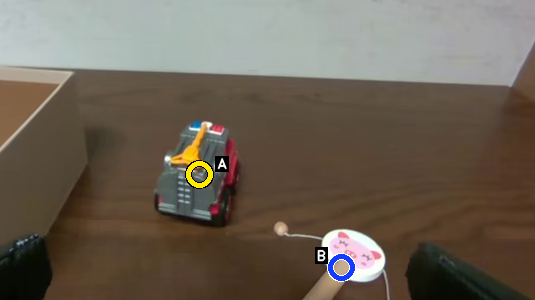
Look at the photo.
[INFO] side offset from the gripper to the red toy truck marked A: left: 2.0 centimeters
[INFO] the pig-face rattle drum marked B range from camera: 28.7 centimeters
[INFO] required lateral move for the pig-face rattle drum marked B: right
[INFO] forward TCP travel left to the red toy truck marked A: 17.9 centimeters
